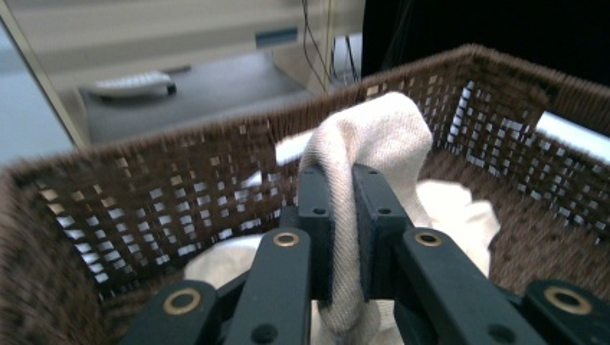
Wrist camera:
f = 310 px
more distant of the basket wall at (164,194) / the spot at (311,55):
the spot at (311,55)
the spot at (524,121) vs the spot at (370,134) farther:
the spot at (524,121)
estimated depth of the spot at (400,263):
7 centimetres
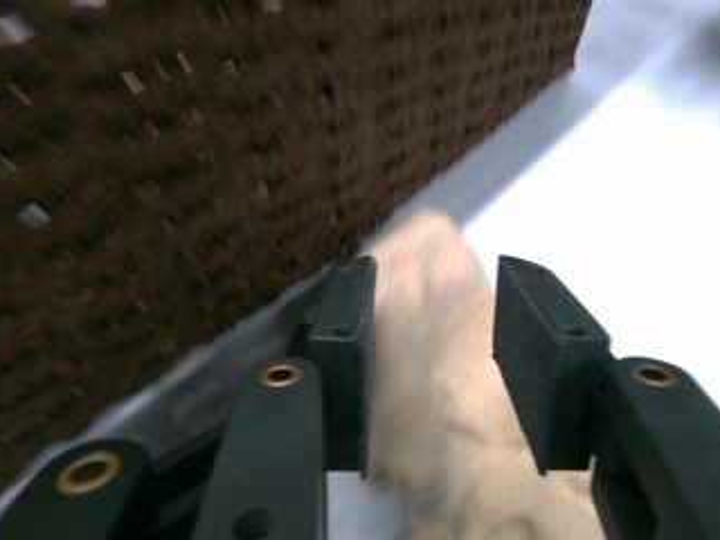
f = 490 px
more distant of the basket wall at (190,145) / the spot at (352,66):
the spot at (352,66)
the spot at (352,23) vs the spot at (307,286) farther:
the spot at (307,286)
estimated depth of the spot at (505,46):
20 centimetres
